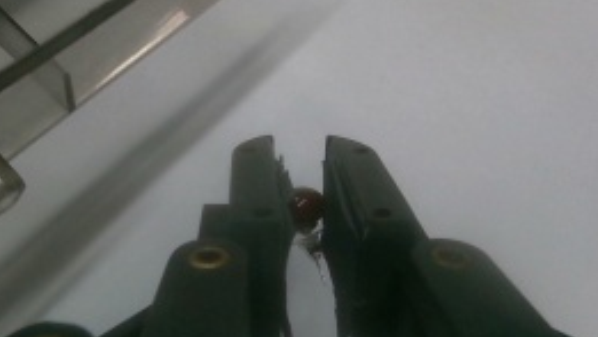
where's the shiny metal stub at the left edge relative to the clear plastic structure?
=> It's just below the clear plastic structure, at the left edge of the view.
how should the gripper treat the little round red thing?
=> Hold it with light, steady pressure so it doesn't slip or shoot out.
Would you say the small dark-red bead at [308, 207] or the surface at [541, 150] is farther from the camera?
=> surface at [541, 150]
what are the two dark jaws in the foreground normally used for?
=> They're for gripping and picking up objects.
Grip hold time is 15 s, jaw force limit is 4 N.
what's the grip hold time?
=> 15 s
